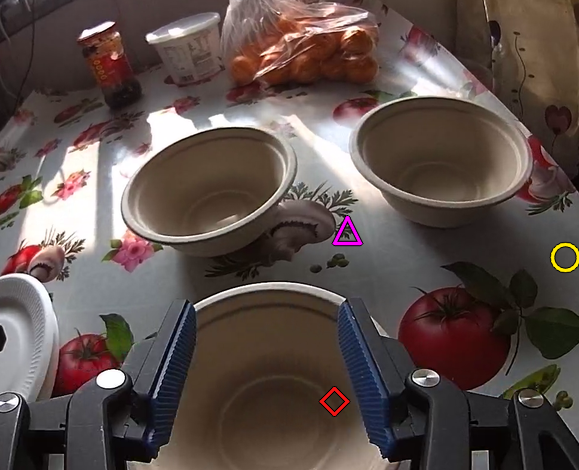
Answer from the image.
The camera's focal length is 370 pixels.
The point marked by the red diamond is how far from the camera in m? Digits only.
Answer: 0.180
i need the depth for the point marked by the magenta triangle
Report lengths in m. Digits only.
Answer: 0.265
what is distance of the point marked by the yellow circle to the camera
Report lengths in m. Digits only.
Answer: 0.204
